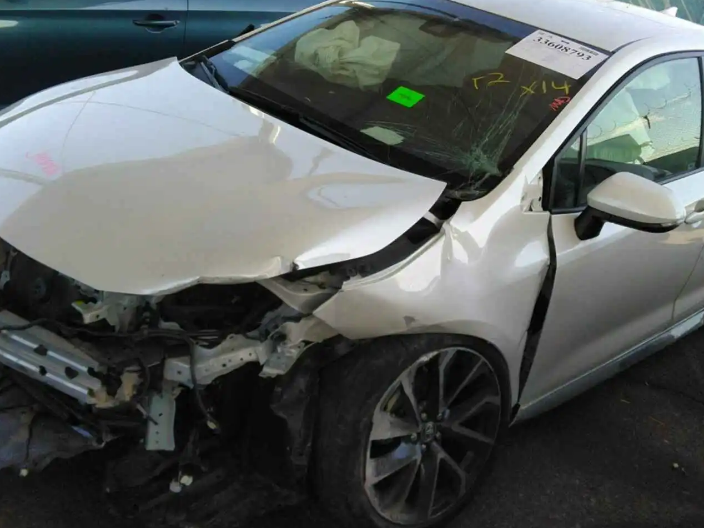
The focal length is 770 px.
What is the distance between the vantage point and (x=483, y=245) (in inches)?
94.1

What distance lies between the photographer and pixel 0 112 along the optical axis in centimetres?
289

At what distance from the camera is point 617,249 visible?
2815 mm

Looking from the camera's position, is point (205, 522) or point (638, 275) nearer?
point (205, 522)

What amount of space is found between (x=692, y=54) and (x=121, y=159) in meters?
2.37

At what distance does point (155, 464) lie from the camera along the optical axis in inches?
89.8

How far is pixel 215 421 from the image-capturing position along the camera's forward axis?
228cm

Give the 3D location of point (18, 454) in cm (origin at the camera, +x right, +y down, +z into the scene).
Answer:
(-95, 54, 223)

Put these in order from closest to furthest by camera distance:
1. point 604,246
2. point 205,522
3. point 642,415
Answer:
1. point 205,522
2. point 604,246
3. point 642,415

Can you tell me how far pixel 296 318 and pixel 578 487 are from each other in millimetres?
1532

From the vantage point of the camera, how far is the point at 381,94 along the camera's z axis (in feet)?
9.60

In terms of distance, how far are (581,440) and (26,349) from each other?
228cm

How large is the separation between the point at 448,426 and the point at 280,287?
78 centimetres

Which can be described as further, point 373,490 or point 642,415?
point 642,415

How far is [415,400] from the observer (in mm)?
2431

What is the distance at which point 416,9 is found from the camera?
10.9 feet

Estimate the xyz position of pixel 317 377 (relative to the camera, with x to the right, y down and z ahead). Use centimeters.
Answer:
(-10, 33, 229)

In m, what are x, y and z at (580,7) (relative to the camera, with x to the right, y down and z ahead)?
(0.98, -1.10, 3.25)

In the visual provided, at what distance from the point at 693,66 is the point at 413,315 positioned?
1.88 m

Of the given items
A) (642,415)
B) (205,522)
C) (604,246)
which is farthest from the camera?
(642,415)

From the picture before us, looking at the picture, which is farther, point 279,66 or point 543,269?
point 279,66

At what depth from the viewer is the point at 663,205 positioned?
2422 mm

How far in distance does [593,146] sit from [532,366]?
0.81m
